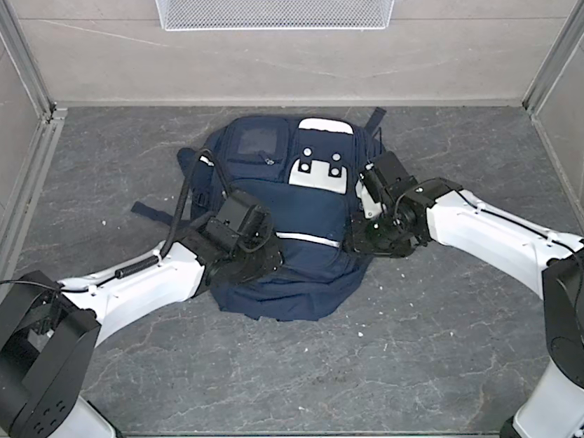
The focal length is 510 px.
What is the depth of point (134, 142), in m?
1.165
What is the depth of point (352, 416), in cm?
80.2
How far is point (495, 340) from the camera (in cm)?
88.1
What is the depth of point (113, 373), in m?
0.845
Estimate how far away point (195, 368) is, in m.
0.848
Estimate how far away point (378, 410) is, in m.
0.807
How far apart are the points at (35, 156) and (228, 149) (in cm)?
48.5
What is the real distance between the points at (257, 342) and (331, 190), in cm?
30.6
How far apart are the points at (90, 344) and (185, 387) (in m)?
0.430
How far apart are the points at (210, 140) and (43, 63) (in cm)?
43.2
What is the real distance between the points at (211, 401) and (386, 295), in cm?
35.4
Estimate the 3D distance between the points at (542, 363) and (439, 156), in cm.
44.7
